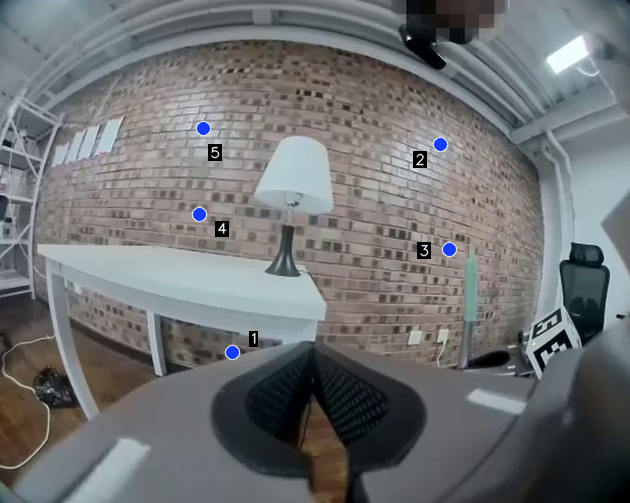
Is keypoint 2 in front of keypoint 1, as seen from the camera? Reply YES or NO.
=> NO
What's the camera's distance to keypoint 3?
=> 38.8 inches
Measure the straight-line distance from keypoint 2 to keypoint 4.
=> 62.2 inches
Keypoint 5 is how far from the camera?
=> 30.3 inches
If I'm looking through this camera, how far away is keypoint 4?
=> 30.7 inches
